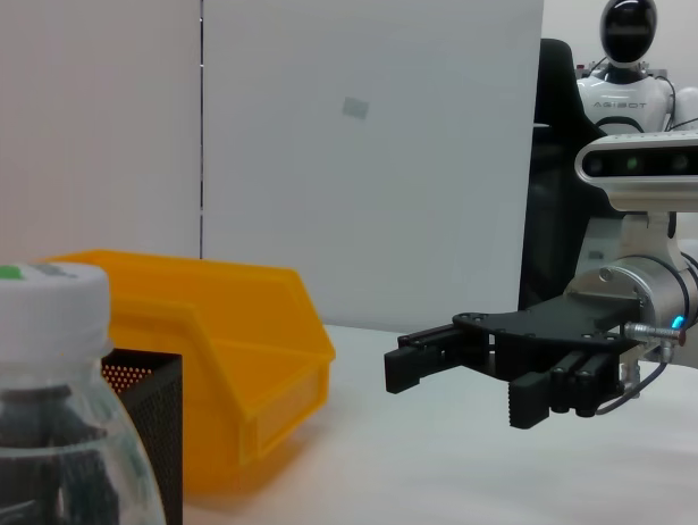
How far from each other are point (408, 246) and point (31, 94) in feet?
1.39

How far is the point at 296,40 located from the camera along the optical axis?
2.648 feet

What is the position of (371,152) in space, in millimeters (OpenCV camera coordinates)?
(26, -128, 806)

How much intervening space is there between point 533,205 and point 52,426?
1475mm

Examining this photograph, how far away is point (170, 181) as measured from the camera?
0.80 meters

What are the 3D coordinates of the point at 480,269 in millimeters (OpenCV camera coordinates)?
(152, 9, 797)

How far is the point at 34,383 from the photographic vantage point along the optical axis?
0.497 ft

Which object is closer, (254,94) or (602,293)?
(602,293)

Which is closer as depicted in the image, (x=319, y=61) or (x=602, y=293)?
(x=602, y=293)

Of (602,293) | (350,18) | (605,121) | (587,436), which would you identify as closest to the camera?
(602,293)

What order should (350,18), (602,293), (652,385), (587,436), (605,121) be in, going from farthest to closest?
(605,121) > (350,18) > (652,385) > (587,436) > (602,293)

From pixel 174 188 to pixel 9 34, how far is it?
271 millimetres

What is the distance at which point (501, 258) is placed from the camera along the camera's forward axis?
790 millimetres

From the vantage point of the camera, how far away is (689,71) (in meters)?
2.34

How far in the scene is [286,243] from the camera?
846 millimetres

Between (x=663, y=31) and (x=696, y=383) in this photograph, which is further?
(x=663, y=31)

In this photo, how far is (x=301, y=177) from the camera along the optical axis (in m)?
0.83

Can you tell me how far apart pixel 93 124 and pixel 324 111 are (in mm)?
263

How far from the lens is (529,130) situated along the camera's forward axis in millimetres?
763

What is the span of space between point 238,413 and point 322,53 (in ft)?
1.75

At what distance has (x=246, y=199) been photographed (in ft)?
2.79

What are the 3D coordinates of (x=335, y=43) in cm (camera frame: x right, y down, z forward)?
(-1.6, -25.1, 79.7)

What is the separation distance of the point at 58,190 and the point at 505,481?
1.502ft
